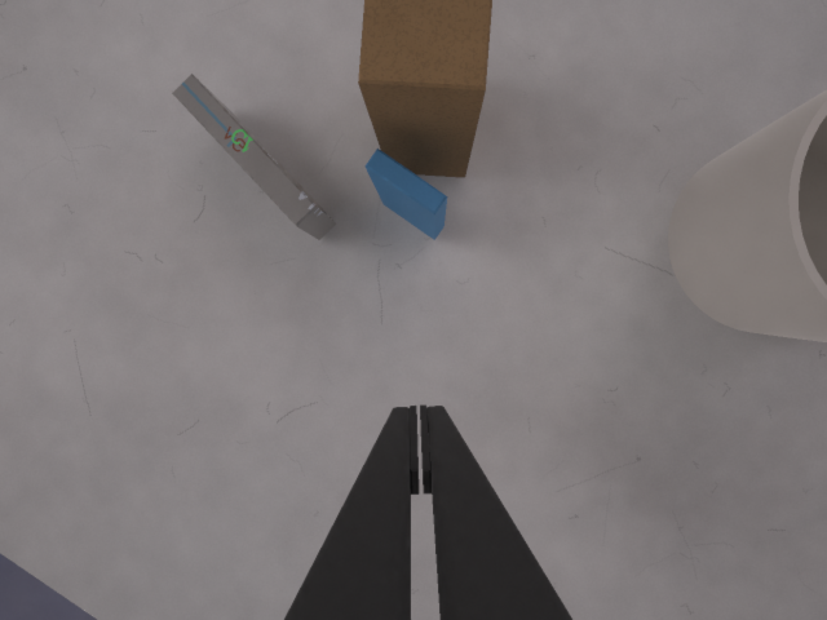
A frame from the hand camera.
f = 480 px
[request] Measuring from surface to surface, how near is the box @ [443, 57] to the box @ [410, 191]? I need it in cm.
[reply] 0.9
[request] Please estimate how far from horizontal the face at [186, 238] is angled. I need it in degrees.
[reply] 0
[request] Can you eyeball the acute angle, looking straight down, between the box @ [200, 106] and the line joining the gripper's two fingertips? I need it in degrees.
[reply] 49
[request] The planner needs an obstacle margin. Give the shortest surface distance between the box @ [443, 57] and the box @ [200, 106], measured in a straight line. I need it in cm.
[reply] 3.5
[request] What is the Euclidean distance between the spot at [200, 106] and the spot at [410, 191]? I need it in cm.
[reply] 10.0
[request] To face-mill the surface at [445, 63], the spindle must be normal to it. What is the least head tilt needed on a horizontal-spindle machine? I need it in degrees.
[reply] 90
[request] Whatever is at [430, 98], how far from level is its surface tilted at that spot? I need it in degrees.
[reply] 90
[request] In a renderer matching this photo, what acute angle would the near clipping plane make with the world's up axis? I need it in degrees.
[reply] 88
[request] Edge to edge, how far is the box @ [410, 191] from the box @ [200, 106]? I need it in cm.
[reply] 2.5
